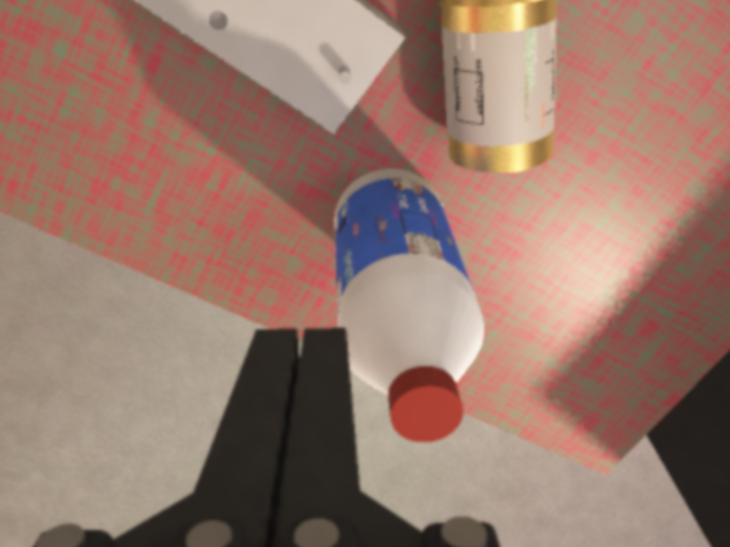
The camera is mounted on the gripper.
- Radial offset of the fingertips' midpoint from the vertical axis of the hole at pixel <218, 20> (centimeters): 5.1 centimetres
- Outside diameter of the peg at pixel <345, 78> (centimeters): 0.6 centimetres
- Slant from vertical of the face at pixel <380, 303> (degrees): 31 degrees
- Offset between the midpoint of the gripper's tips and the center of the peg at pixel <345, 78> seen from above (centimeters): 2.0 centimetres
